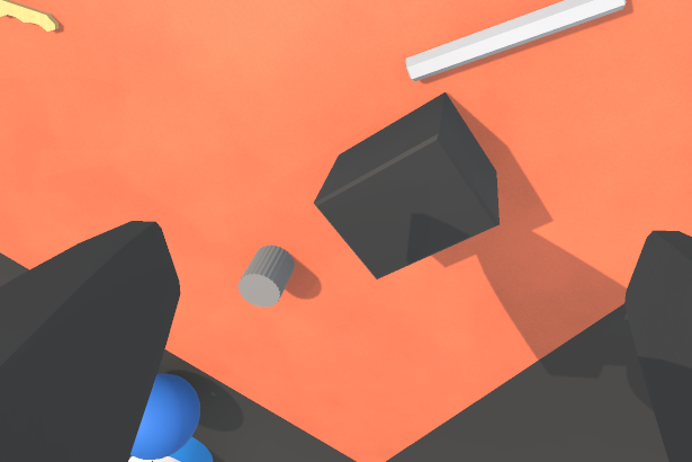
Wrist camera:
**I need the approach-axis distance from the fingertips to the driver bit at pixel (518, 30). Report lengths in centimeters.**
8.4 cm

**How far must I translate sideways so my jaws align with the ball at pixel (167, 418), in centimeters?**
10.9 cm left

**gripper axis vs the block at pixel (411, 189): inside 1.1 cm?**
no

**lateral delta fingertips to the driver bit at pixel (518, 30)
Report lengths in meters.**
0.033 m right

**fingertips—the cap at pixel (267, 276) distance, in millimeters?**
122 mm

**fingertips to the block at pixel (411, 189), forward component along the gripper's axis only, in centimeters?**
5.5 cm

